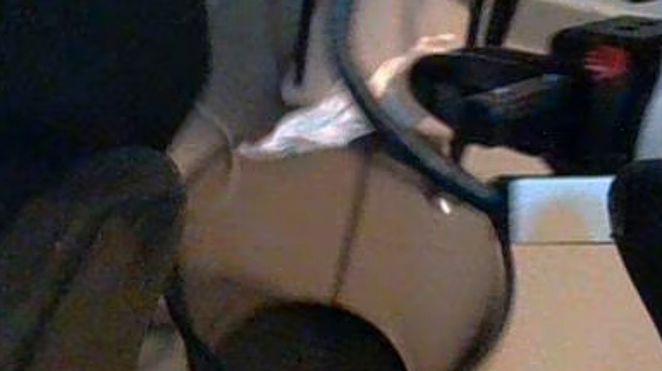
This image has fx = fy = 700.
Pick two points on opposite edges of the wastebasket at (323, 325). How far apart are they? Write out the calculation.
Physical size ~ 22.7 cm
Endpoints: (187, 355), (511, 285)
Size in pixels = sqrt((511 - 187)**2 + (355 - 285)**2) = 331 px
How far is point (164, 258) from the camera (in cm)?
9.4
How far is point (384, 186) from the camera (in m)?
0.617
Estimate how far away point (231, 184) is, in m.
0.593
